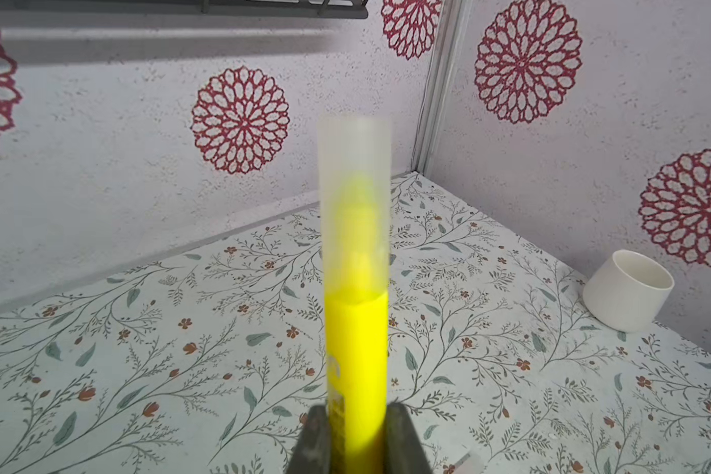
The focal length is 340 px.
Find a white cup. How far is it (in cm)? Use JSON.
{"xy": [628, 291], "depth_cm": 49.5}
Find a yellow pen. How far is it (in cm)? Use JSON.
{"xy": [356, 350], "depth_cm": 7.7}
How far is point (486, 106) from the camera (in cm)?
74.5
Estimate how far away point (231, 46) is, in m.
0.507
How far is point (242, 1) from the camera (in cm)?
40.9
